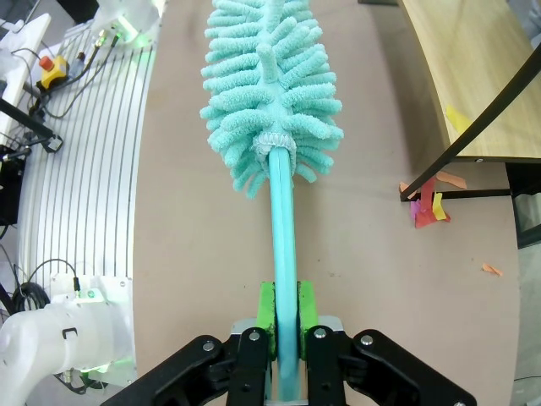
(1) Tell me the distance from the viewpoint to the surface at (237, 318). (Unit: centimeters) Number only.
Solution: 39.5
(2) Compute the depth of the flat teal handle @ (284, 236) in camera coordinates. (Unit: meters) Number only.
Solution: 0.130
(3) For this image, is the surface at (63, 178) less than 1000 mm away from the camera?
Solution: yep
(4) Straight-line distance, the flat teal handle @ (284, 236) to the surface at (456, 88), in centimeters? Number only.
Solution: 26.3
